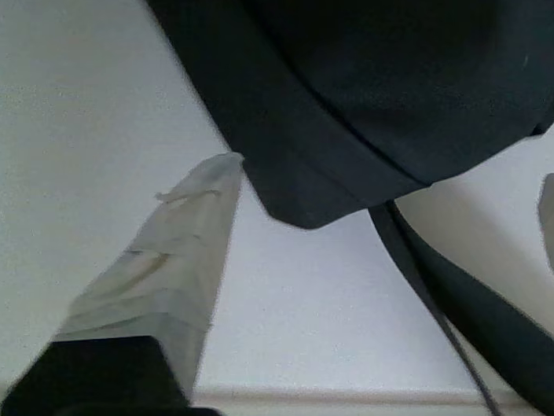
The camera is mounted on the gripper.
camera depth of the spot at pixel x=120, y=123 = 9.2 in.
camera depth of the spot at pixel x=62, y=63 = 9.3 in.
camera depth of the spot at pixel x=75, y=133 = 9.1 in.
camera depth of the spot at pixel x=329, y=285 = 8.9 in.
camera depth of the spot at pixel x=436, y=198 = 9.2 in.
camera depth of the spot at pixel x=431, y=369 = 8.8 in.
